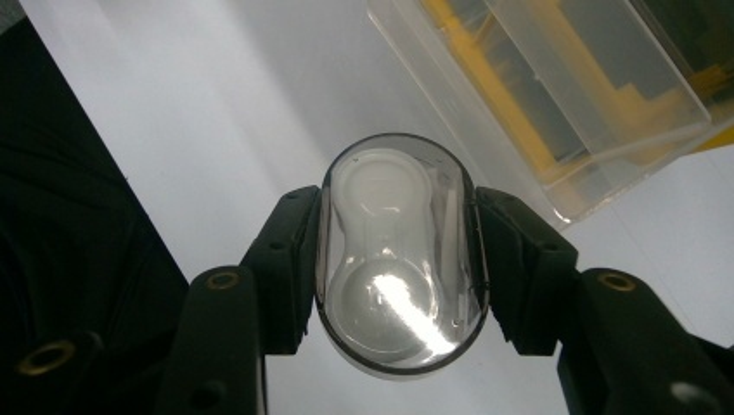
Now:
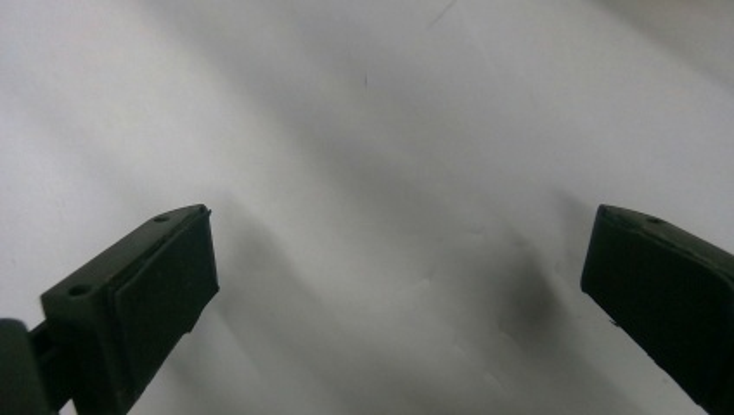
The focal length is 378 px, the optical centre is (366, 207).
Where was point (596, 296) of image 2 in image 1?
on the gripper
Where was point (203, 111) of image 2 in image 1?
[319, 178]
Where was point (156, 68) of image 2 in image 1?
[307, 157]
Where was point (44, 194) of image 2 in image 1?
[263, 193]
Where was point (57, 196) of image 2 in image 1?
[267, 194]
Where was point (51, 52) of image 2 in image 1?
[272, 141]
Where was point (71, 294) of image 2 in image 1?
on the gripper
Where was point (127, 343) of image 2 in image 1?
on the gripper
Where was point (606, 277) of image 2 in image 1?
on the gripper
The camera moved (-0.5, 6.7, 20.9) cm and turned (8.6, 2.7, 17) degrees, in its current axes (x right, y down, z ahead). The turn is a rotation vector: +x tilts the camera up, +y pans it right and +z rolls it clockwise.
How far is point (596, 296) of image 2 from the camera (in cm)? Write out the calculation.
In image 1: it moves with the camera, so can't triangulate
Estimated depth ≈ 8.8 cm
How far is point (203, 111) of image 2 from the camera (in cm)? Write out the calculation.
In image 1: (319, 178)
Lens distortion: small
Without the rotation = (319, 178) rotated by (-8.6, -2.7, -17) degrees = (303, 252)
Shift in y = 252 - 111 = 141 px
Pixels from centre = 252 - 207 = 45 px
Depth = (focal length × move down - pixels from centre × move ahead) / shift = (378 × 6.7 - 45 × 20.9) / 141 = (2532.6 - 940.5) / 141 = 1592.1 / 141 = 11.3 cm
